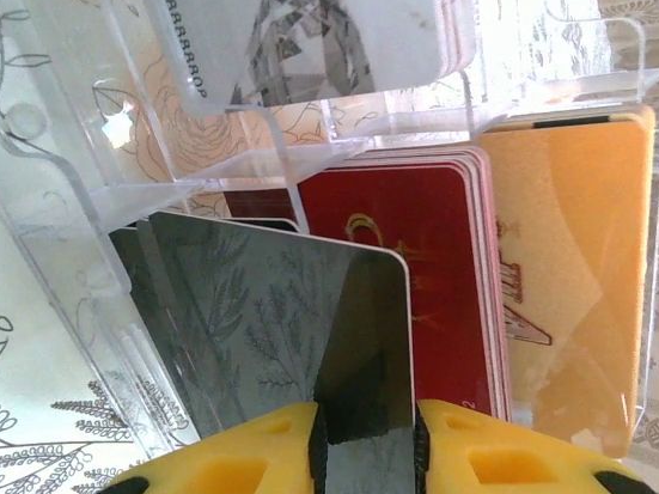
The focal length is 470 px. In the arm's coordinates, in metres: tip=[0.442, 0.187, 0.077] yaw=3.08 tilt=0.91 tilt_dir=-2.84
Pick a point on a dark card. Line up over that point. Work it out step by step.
Dark card: at (276, 318)
Where the gripper would land: (368, 422)
Offset right in the picture: about -0.009 m
Offset up in the picture: about 0.021 m
Picture right, in the arm's axes = (cos(yaw), sin(yaw)) = (cos(3.08), sin(3.08)) = (-0.998, 0.062)
Picture up, in the arm's axes = (-sin(yaw), cos(yaw)) = (-0.062, -0.998)
Move = offset right * picture right + offset up * picture up = -0.009 * (-0.998, 0.062) + 0.021 * (-0.062, -0.998) = (0.008, -0.022) m
Target = tip + move = (0.442, 0.187) + (0.008, -0.022) = (0.450, 0.165) m
Distance to move = sqrt(0.008^2 + (-0.022)^2) = 0.023 m
Lined up already (within 0.02 m)? 0.023 >= 0.02, so no
